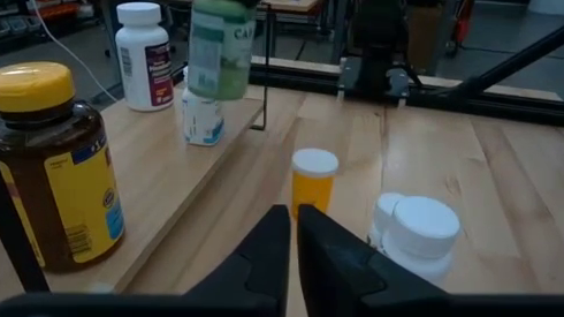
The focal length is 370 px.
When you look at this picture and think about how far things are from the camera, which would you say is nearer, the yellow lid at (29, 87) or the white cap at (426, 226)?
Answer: yellow lid
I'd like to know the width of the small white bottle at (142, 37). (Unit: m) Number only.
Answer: 0.065
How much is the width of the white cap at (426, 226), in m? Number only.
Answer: 0.039
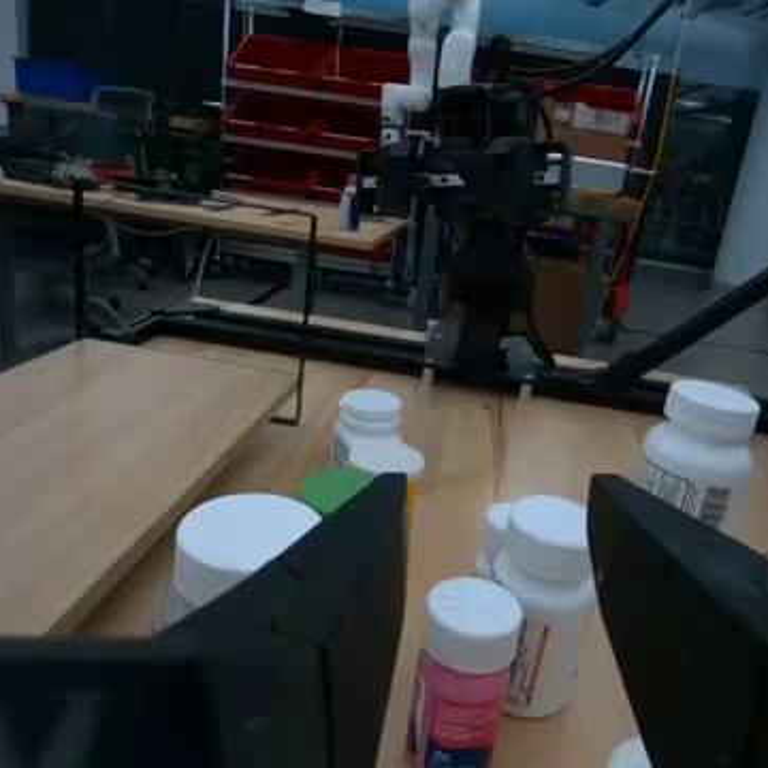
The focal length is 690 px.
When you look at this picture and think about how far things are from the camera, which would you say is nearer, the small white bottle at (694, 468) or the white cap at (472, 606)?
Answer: white cap
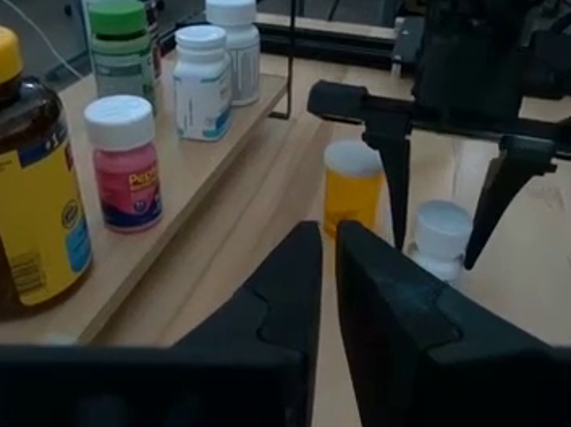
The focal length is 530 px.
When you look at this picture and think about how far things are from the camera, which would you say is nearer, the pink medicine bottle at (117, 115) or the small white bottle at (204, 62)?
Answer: pink medicine bottle
